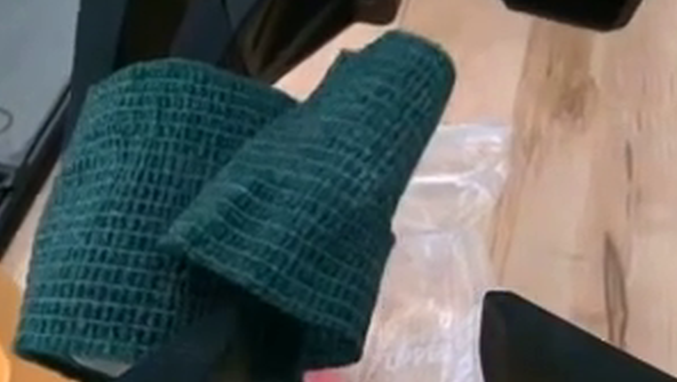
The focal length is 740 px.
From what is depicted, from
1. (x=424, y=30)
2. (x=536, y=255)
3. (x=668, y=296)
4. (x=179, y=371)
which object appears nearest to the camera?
(x=179, y=371)

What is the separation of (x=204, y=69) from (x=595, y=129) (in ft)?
1.067

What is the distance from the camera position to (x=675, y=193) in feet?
1.200

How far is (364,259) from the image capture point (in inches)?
4.32

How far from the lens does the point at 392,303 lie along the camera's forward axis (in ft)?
1.266

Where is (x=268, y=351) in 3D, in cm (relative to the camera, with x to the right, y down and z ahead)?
(-1.1, 2.5, 11.4)

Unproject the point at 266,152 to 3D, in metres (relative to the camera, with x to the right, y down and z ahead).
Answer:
(-0.011, -0.006, 0.115)

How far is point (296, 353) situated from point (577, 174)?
0.308 m

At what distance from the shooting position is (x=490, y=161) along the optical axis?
41.9 centimetres

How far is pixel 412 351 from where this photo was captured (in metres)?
0.365

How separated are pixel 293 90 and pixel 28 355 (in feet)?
1.390

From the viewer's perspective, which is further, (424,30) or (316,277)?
(424,30)

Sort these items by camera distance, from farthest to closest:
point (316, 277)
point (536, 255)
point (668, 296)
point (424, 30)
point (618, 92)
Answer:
point (424, 30)
point (618, 92)
point (536, 255)
point (668, 296)
point (316, 277)

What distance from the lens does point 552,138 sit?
16.29 inches

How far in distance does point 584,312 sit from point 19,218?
412 mm

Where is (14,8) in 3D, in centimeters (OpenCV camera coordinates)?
(-122.8, -69.3, 275.1)

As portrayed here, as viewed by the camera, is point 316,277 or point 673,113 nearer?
point 316,277

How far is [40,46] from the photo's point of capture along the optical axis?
97.85 inches

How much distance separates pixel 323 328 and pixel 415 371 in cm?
26.0

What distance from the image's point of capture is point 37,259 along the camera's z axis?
4.61 inches

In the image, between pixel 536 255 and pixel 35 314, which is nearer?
pixel 35 314

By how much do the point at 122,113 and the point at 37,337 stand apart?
0.039 m

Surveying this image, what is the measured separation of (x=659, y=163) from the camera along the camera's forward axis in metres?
0.379
